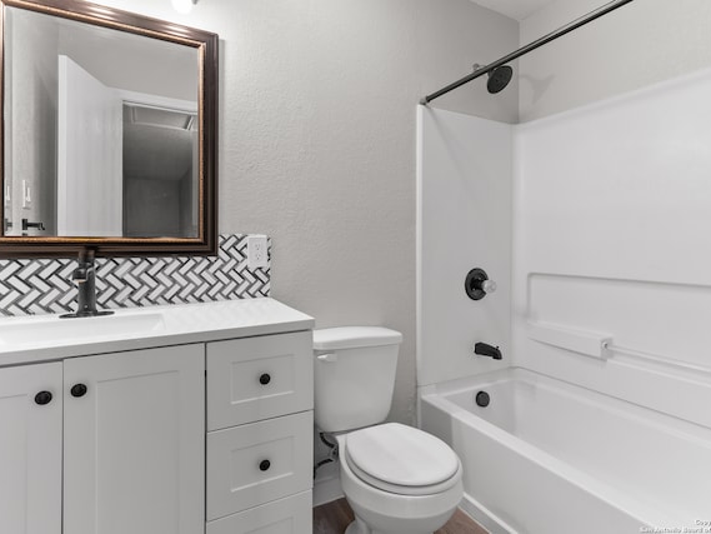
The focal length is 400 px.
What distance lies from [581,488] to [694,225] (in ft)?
3.78

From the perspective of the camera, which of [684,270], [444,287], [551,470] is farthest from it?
[444,287]

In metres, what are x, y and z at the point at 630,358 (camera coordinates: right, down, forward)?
(1.28, 0.43, 1.88)

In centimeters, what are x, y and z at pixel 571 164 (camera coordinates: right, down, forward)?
(113, -54, 210)

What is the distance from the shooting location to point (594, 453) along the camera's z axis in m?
1.90

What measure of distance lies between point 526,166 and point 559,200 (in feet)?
0.98

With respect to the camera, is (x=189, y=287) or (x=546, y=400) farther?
(x=546, y=400)

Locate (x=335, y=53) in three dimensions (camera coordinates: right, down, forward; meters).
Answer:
(-0.09, -0.97, 1.80)

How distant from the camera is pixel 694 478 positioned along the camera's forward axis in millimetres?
1574

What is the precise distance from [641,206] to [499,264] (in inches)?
29.0

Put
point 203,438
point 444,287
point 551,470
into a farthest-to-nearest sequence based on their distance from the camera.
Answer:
point 444,287 > point 551,470 > point 203,438

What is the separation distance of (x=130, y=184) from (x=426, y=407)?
5.42ft

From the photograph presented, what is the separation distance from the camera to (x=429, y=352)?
2081 mm

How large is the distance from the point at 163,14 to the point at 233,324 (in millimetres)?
1189

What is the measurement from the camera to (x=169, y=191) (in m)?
1.47

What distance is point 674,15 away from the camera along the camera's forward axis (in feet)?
5.81

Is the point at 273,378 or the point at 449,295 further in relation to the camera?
the point at 449,295

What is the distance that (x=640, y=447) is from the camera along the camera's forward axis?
5.77ft

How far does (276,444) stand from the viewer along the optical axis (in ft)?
3.85

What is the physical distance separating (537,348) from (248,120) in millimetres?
1928

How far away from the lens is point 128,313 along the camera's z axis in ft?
4.27

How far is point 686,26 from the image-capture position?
5.67ft

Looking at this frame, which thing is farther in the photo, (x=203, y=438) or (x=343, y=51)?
(x=343, y=51)
